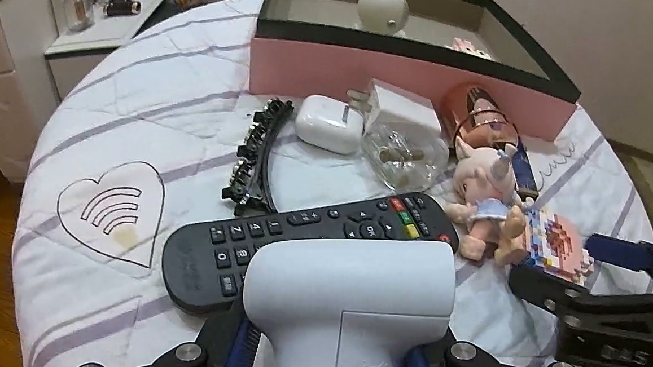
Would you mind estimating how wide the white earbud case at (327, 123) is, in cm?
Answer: Approximately 4.2 cm.
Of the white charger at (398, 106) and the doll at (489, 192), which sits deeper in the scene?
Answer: The white charger.
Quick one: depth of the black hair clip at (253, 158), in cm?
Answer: Approximately 19.1 cm.
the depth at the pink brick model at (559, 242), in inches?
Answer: Approximately 6.7 in.
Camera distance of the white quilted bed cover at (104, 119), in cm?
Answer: Approximately 19.7 cm.
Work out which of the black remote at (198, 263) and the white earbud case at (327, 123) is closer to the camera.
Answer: The black remote.
